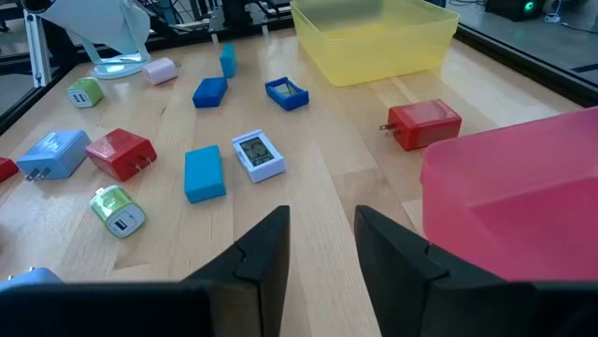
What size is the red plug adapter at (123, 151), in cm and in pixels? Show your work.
Physical size ~ 5.4 cm
Opposite edges: (99, 167), (144, 138)
Size in the image = sqrt((144 - 99)**2 + (167 - 138)**2) = 54 px
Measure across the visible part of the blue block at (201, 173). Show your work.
Physical size ~ 3.5 cm
Opposite edges: (185, 176), (222, 171)
Size in the image = sqrt((222 - 185)**2 + (176 - 171)**2) = 37 px
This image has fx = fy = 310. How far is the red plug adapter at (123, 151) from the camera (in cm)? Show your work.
Depth = focal length * physical size / size in the image = 310 * 5.4 / 54 = 31.0 cm
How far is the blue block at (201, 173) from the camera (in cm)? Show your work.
Depth = focal length * physical size / size in the image = 310 * 3.5 / 37 = 29.3 cm
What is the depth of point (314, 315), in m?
0.193
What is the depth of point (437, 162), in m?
0.207
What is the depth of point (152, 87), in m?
0.493
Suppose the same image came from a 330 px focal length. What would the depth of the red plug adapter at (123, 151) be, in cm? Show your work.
Depth = focal length * physical size / size in the image = 330 * 5.4 / 54 = 33.0 cm
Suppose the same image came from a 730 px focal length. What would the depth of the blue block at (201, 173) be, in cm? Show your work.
Depth = focal length * physical size / size in the image = 730 * 3.5 / 37 = 69.1 cm
